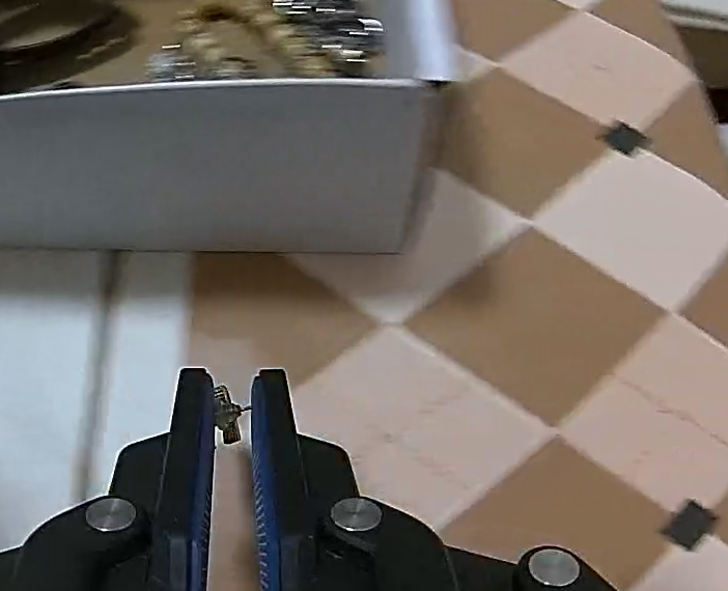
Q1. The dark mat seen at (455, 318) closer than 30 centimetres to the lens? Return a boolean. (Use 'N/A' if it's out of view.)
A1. N/A

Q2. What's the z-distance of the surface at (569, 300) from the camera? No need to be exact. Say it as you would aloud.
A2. Seventeen centimetres.

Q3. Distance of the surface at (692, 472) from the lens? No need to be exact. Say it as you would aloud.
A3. Sixteen centimetres.

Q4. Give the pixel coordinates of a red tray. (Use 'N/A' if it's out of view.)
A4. N/A

